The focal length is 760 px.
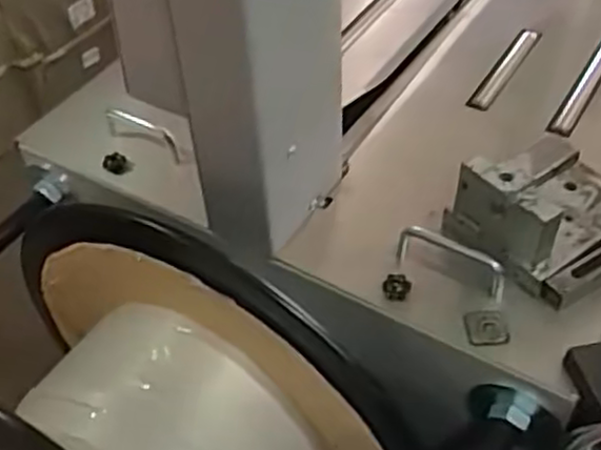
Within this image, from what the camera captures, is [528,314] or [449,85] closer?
[528,314]

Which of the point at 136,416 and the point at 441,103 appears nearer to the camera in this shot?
the point at 136,416

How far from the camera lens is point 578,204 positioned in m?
0.678

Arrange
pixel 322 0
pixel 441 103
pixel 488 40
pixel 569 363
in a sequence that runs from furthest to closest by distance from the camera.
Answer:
1. pixel 488 40
2. pixel 441 103
3. pixel 322 0
4. pixel 569 363

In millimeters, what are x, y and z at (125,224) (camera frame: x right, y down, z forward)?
(-136, 0, 588)

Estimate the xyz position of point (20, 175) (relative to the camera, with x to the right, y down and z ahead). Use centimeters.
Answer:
(-71.7, -12.8, 192.2)

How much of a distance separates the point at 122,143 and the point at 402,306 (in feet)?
1.178

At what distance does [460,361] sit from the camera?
0.611 meters

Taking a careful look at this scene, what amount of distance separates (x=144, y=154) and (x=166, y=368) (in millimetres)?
278

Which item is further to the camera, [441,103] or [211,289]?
[441,103]

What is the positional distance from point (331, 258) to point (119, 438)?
23.1 cm

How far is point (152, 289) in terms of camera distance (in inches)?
25.12

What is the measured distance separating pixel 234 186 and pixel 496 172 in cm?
21.3

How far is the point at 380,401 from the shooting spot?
1.954 feet

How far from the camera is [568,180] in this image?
0.695 meters

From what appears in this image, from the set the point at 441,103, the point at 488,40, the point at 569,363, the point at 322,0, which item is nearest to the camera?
the point at 569,363

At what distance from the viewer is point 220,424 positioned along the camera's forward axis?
60.9cm

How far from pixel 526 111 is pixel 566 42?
16.1 cm

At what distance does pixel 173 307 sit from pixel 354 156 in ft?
0.818

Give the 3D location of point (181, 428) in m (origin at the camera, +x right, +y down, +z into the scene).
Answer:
(-0.094, 0.161, 0.598)

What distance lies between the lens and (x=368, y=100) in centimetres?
84.3

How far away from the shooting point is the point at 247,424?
0.619 metres

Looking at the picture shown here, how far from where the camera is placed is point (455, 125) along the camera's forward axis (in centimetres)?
80.0
